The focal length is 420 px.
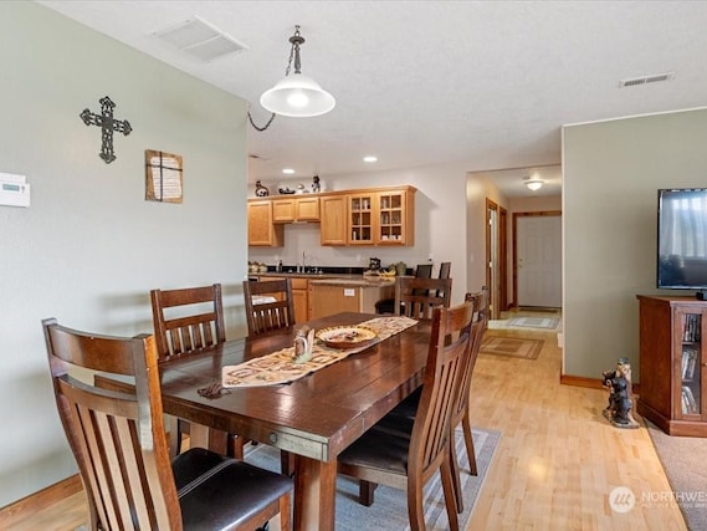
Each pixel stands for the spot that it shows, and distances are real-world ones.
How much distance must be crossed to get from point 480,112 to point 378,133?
1.01 meters

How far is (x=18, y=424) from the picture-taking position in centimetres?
189

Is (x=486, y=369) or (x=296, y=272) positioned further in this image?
(x=296, y=272)

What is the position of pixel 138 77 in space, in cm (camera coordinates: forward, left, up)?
(241, 127, 110)

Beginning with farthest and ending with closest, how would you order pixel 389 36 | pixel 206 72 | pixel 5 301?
pixel 206 72, pixel 389 36, pixel 5 301

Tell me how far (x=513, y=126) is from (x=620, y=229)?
4.21 ft

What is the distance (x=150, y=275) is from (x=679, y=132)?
415cm

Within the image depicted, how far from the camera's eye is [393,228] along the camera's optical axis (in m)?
5.62

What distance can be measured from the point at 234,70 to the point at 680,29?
250 cm

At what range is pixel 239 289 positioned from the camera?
3.18 metres

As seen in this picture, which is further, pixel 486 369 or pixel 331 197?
pixel 331 197

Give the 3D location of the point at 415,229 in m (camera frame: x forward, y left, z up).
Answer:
(5.71, -0.84, 0.49)

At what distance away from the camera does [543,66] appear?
2.62 metres

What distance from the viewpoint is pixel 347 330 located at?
2279 mm

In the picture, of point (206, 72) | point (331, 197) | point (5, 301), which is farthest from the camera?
point (331, 197)

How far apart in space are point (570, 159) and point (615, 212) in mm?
593

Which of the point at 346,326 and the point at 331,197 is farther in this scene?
the point at 331,197

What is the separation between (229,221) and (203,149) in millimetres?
541

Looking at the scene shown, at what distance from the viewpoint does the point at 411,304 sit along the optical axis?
2974mm

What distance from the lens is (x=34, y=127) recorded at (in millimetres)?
1937

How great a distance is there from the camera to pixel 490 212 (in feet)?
23.2

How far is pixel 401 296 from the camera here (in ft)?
9.78

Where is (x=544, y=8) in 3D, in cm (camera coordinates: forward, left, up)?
(200, -90, 122)
